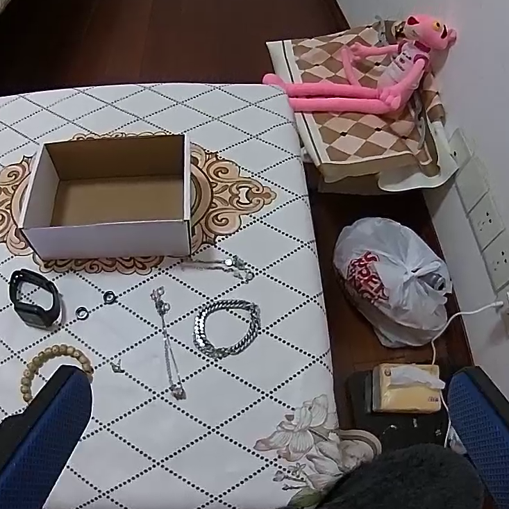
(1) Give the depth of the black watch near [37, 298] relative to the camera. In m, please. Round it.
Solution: ~0.42 meters
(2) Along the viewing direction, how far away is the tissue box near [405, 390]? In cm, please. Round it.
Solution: ~77 centimeters
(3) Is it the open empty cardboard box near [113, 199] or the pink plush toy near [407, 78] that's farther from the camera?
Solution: the pink plush toy
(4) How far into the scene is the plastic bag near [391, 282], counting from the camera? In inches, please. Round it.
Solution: ~31 inches
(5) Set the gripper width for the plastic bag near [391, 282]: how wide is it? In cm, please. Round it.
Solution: ~20 centimeters
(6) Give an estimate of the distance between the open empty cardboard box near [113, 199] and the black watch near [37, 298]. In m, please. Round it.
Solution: ~0.15 meters
